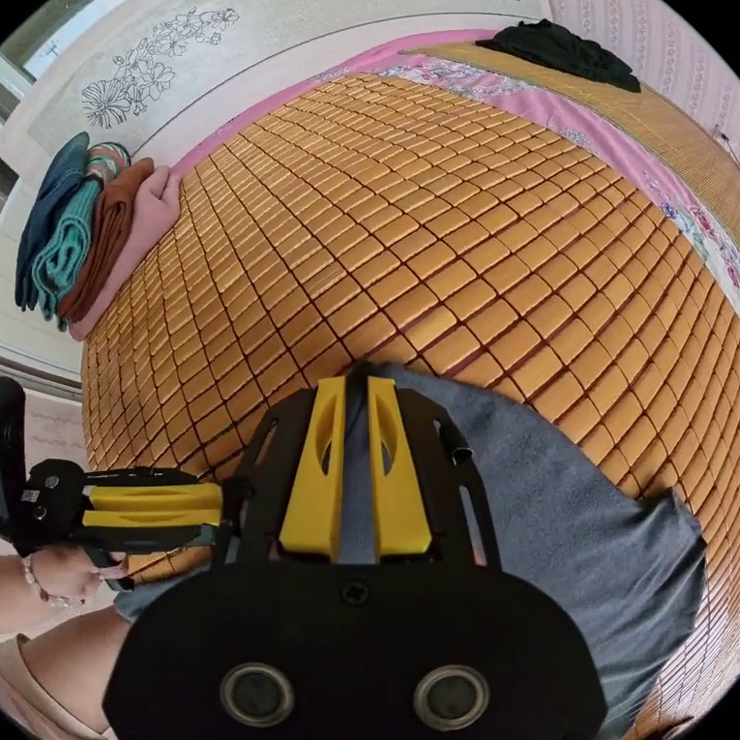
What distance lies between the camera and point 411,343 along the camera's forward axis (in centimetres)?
20.0

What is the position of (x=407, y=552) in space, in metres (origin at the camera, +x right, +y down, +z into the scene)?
(0.009, 0.043, 0.056)

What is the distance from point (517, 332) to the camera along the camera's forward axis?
18.5 cm

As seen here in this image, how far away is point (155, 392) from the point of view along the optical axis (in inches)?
9.83

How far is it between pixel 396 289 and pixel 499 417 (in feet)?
0.411

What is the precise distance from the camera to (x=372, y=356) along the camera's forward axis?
0.202 meters

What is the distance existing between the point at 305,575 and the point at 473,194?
0.310 metres

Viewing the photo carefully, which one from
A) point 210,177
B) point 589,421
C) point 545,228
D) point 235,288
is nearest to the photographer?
point 589,421

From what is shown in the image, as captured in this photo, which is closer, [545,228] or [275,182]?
[545,228]

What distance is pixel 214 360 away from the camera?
0.240 m

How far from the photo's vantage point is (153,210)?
31.1 cm

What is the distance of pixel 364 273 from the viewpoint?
226mm

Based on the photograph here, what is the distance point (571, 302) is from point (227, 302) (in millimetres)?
321

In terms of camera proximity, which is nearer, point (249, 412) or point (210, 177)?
point (249, 412)

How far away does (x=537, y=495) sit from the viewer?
0.148 metres

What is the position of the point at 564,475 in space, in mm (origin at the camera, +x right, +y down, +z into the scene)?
(131, 68, 146)

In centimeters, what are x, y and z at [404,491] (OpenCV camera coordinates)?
(1.0, 3.3, 7.0)

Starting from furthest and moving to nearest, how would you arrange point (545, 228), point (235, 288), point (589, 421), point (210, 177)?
point (210, 177) → point (235, 288) → point (545, 228) → point (589, 421)

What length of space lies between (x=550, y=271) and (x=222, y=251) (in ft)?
1.155

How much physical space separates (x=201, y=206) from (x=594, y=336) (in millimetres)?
542

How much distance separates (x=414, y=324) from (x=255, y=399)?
0.143 meters

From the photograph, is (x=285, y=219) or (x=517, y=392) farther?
(x=285, y=219)

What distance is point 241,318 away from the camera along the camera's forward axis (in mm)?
245
